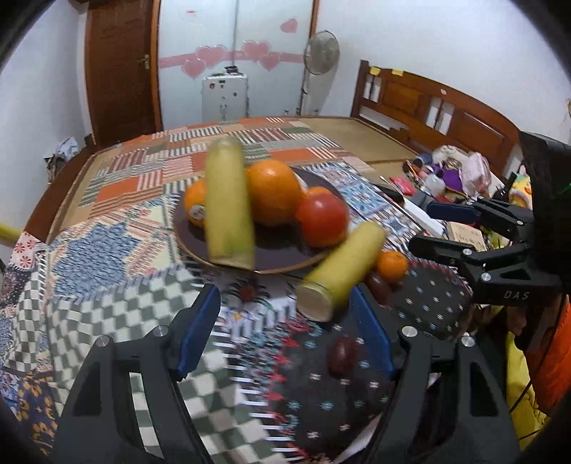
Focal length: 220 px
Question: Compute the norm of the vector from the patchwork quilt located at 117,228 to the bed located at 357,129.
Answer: 56.9 inches

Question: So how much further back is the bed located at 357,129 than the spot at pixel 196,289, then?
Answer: 44.2 inches

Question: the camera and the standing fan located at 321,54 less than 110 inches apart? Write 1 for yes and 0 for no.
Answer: 1

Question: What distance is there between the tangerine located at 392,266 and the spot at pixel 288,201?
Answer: 4.4 inches

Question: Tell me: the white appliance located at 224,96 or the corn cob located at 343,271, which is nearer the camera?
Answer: the corn cob

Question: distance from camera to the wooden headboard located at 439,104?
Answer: 35.3 inches

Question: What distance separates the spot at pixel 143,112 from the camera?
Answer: 71.8 inches

